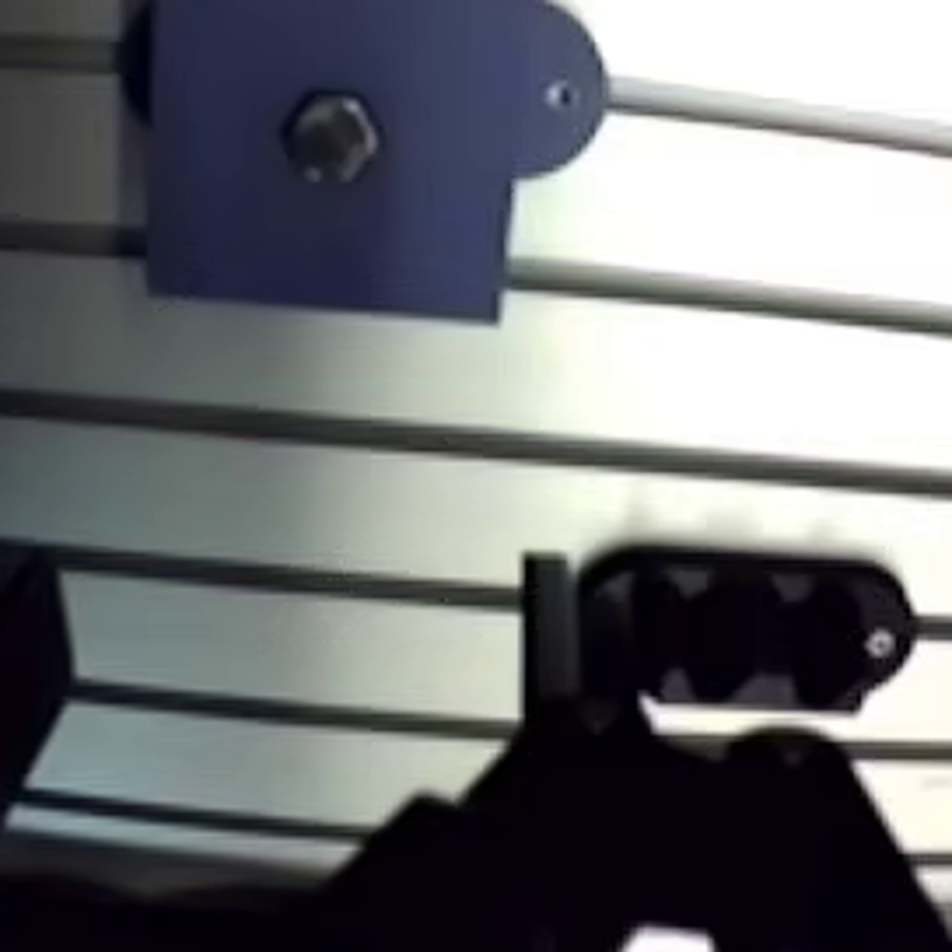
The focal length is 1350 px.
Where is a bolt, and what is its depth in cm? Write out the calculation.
Pixel: (330, 131)
Endpoints: (312, 100), (353, 181)
Size in pixels = sqrt((353 - 312)^2 + (181 - 100)^2) = 91 px
Actual size: about 1.8 cm
Depth = focal length * actual size / size in pixels = 1350 * 1.8 / 91 = 26.7 cm
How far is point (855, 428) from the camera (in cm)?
36.8
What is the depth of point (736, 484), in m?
0.38
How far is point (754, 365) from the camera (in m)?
0.36
